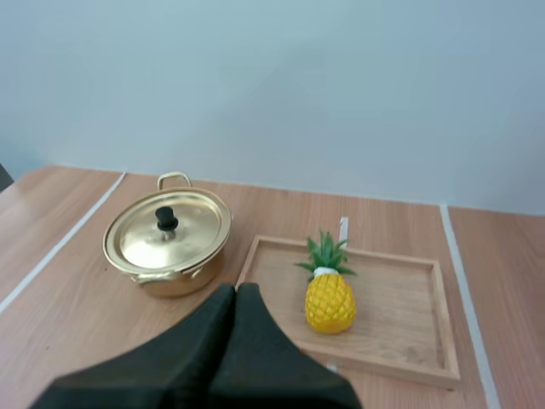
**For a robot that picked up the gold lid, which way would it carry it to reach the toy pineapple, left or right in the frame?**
Right.

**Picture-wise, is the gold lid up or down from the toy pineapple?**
Up.

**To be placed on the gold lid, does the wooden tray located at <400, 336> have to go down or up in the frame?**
Up.

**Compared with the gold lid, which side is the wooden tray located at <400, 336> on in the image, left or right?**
Right.

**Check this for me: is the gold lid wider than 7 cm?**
Yep.

